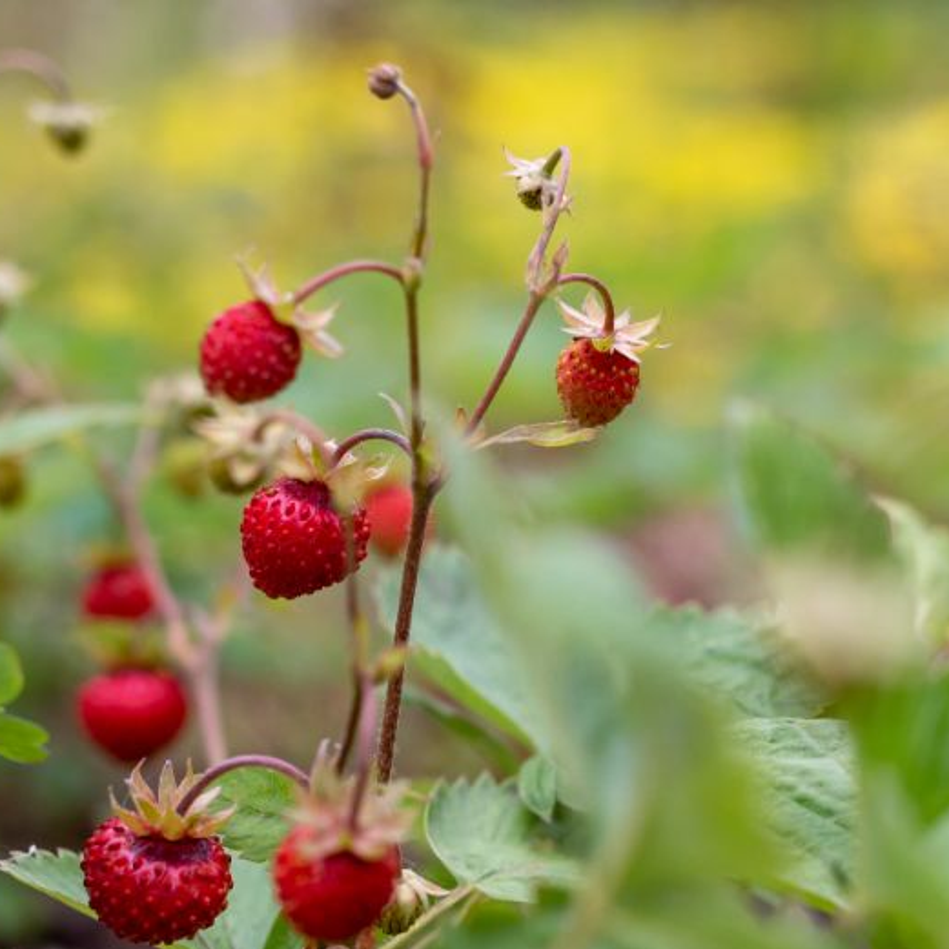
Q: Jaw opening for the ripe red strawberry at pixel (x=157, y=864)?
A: 0.5 inches.
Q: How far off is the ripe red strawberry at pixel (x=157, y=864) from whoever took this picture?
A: 8.5 inches.
